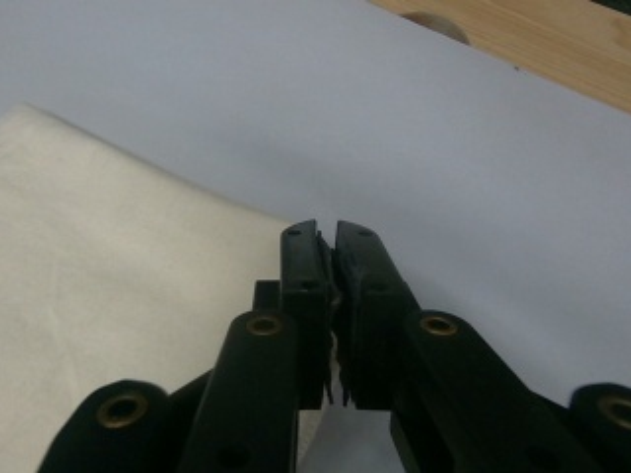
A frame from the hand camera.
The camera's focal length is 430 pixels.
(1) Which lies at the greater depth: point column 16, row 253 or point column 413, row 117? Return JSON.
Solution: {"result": "point column 413, row 117"}
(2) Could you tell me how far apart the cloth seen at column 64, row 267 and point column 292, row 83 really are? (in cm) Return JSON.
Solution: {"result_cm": 12.1}
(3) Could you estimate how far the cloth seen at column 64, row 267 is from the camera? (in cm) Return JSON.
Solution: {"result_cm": 14.6}
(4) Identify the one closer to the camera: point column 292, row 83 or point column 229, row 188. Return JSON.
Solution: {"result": "point column 229, row 188"}
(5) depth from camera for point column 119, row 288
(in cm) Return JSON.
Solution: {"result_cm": 14.4}
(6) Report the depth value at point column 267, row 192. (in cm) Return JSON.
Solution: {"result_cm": 16.6}
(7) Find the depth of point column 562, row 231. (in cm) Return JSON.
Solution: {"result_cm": 16.8}
